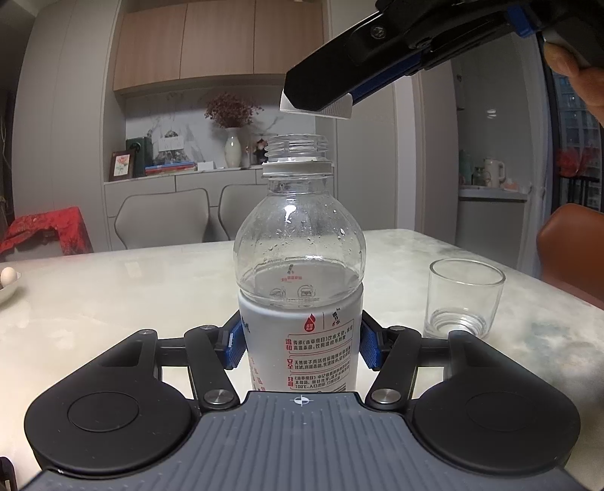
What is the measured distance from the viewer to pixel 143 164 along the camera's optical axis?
1346 millimetres

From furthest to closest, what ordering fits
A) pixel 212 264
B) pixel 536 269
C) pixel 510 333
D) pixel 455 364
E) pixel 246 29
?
1. pixel 536 269
2. pixel 246 29
3. pixel 212 264
4. pixel 510 333
5. pixel 455 364

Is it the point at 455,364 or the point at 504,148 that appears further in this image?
the point at 504,148

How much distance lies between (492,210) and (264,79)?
67.13 inches

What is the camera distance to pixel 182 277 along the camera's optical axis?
0.459 meters

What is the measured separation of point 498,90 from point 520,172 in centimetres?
72.3

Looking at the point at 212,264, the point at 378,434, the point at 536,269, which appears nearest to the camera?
the point at 378,434

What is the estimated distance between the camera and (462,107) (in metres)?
1.732

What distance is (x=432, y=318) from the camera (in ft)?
0.742

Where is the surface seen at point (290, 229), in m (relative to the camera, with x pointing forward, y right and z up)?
(0.099, -0.004, 0.006)

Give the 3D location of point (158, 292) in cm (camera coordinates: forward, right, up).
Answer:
(39.3, -22.1, -6.9)

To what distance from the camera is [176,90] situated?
1.429 metres

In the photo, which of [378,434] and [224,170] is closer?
[378,434]

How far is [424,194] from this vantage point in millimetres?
1354

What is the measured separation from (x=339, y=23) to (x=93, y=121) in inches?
57.52

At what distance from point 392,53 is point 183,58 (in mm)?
1637

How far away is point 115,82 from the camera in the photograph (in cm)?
112.4

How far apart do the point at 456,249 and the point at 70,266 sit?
908mm

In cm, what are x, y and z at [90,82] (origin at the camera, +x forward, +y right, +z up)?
(100.0, -113.8, 88.7)

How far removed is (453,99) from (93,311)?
67.69 inches

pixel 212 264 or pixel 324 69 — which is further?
pixel 212 264

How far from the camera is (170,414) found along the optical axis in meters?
0.052

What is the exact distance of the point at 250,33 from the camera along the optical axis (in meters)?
1.245
